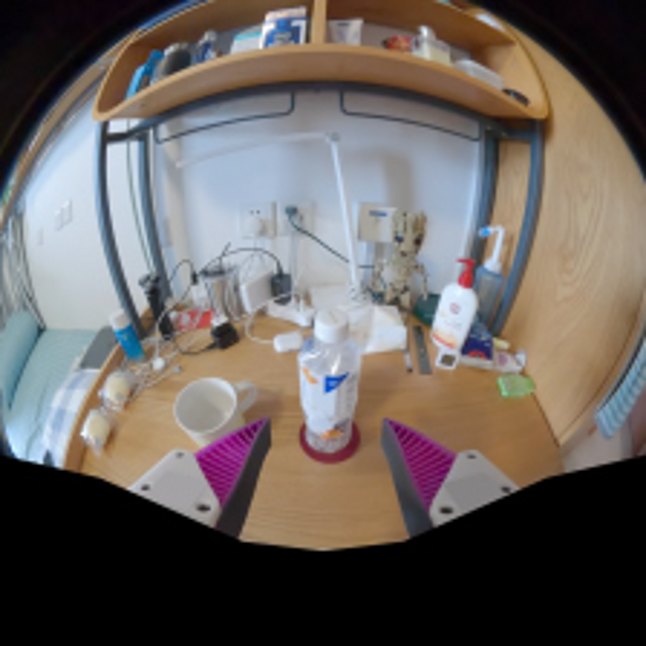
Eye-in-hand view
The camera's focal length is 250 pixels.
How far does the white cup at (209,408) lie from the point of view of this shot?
12.9 inches
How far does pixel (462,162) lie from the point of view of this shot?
17.7 inches
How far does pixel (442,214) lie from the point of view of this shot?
21.0 inches
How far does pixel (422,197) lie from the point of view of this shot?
20.2 inches
